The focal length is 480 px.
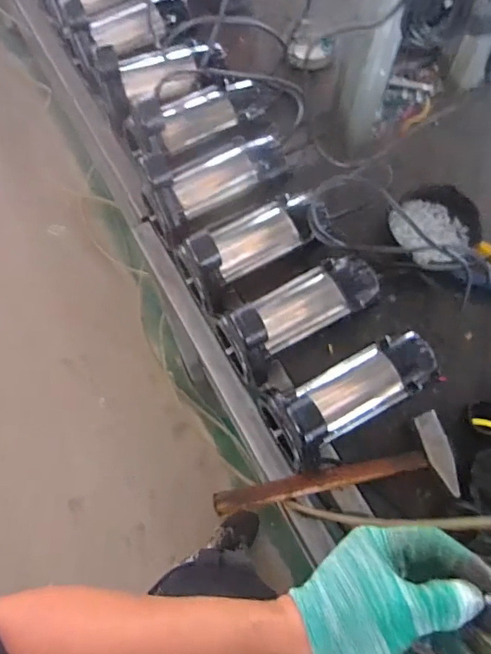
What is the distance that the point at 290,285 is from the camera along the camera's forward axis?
70.6cm

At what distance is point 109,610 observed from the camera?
32.8cm

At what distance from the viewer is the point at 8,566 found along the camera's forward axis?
1270 millimetres

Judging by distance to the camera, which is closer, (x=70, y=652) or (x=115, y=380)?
(x=70, y=652)

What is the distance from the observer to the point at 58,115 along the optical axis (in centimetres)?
180.3

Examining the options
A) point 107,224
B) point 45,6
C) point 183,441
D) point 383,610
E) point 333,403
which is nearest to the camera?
point 383,610

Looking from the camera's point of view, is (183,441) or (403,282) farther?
(183,441)

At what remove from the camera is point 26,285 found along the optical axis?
1.670 meters

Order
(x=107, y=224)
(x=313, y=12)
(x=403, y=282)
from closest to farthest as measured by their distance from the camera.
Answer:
1. (x=403, y=282)
2. (x=313, y=12)
3. (x=107, y=224)

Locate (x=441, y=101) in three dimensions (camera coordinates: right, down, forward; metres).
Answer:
(0.345, -0.399, 0.895)

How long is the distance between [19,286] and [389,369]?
4.746 feet

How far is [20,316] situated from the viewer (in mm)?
1627

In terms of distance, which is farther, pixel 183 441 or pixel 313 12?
pixel 183 441

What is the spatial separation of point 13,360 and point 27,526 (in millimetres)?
545

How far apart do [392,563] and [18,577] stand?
128.2 centimetres

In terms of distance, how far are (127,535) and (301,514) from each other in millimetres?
889

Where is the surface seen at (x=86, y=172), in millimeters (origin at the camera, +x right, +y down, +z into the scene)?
(-597, -566, 1765)

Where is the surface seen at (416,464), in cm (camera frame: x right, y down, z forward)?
(23.0, 19.1, 66.5)

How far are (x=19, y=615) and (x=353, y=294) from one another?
0.542 meters

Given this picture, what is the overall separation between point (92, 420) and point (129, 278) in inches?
19.02

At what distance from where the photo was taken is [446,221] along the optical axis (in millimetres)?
819

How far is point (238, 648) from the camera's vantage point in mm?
308

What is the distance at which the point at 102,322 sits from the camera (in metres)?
1.599
